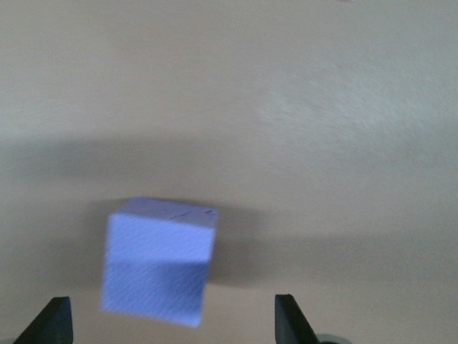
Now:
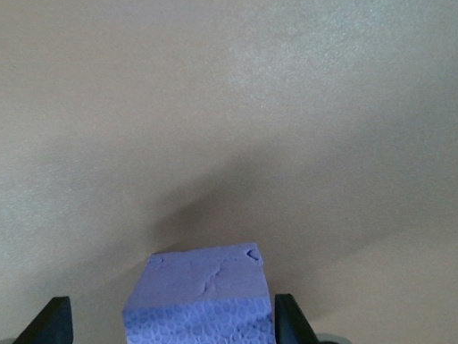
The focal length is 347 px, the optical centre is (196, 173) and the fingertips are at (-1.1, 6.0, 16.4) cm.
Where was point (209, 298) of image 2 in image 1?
[175, 221]
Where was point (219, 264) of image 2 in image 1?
[185, 211]
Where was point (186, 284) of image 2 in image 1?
[159, 213]
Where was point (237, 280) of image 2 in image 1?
[195, 219]
